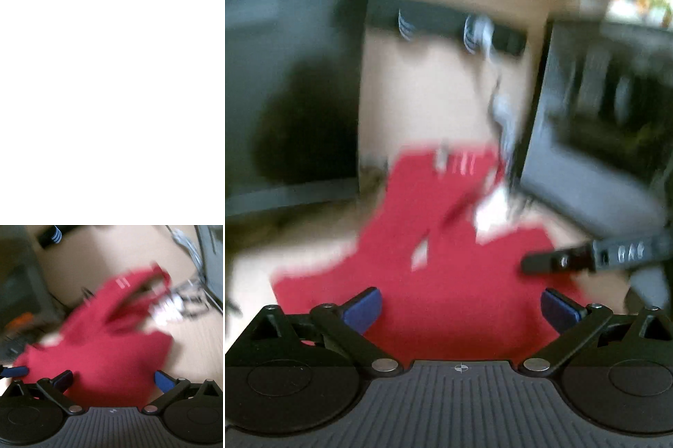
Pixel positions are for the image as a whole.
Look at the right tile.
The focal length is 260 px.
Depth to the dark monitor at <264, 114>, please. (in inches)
6.6 inches

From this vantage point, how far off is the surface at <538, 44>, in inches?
17.2 inches

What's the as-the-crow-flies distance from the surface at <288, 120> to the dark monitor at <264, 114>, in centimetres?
2.7 centimetres

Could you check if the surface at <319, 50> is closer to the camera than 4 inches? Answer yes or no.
no

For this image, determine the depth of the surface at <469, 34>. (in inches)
14.5 inches

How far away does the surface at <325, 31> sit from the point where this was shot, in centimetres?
15.7 centimetres

